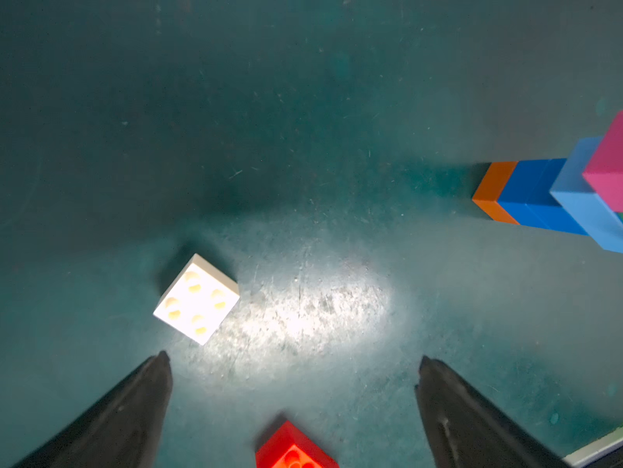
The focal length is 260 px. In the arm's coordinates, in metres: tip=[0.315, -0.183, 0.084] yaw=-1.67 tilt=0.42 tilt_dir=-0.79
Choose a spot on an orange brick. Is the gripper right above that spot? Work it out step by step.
Orange brick: at (486, 195)
Spot straight below the gripper: (264, 295)
Error right in the picture ≈ 0.156 m
Error up in the picture ≈ 0.057 m
Picture right, in the arm's axes = (cos(yaw), sin(yaw)) = (cos(-1.67), sin(-1.67)) = (-0.099, -0.995)
Picture up, in the arm's axes = (-sin(yaw), cos(yaw)) = (0.995, -0.099)
Move = error right × picture right + error up × picture up = 0.156 × (-0.099, -0.995) + 0.057 × (0.995, -0.099) = (0.041, -0.161) m
Target = tip + move = (0.315, -0.183) + (0.041, -0.161) = (0.356, -0.344) m
Length of the move = √(0.041² + (-0.161)²) = 0.166 m
Lined up (within 0.02 m)? 0.166 ≥ 0.02, so no
